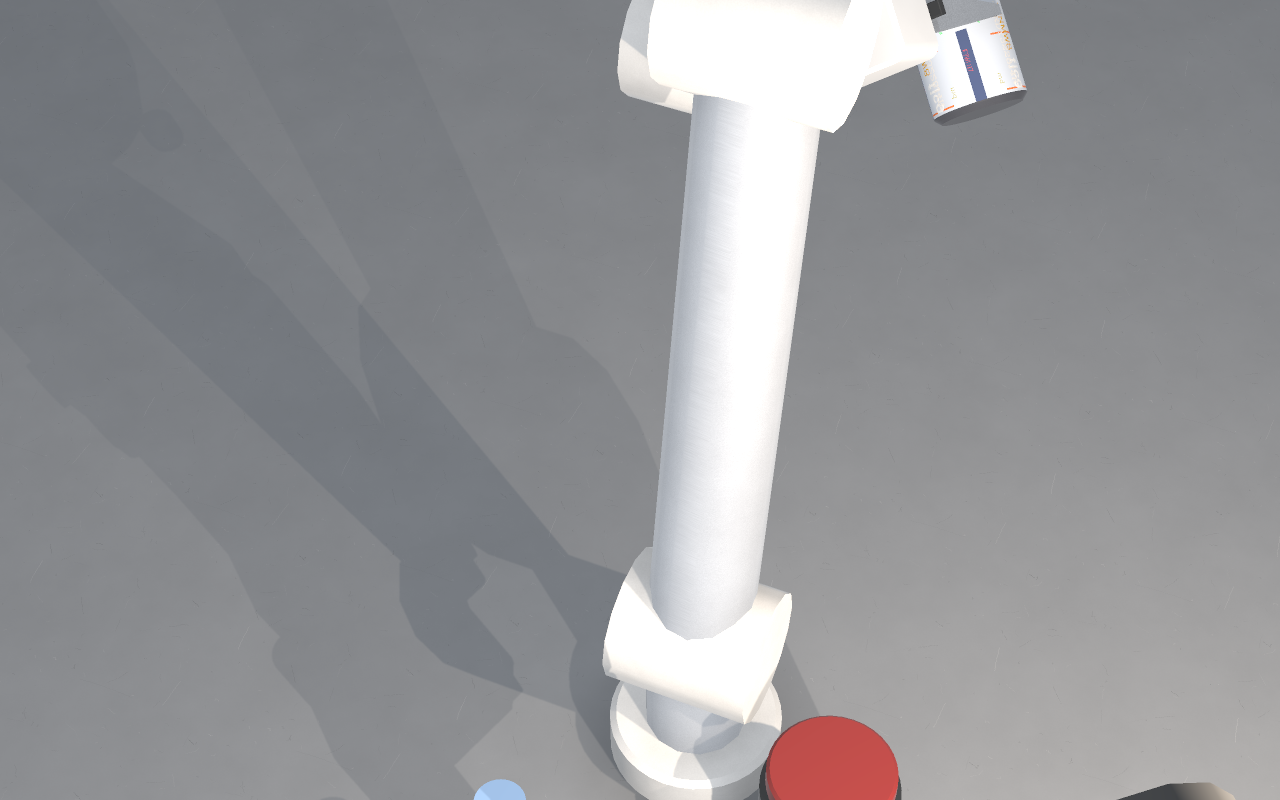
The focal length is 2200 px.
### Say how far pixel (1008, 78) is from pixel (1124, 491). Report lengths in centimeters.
About 30 cm.

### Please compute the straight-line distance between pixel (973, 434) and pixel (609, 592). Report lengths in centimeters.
About 29 cm.

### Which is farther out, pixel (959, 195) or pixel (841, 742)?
Pixel (959, 195).

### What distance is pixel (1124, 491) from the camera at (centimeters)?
About 154 cm.

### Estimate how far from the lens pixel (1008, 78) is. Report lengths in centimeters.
About 148 cm.

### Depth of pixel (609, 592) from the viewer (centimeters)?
About 148 cm.

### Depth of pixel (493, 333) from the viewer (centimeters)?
About 164 cm.

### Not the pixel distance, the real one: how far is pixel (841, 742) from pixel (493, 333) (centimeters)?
About 50 cm.

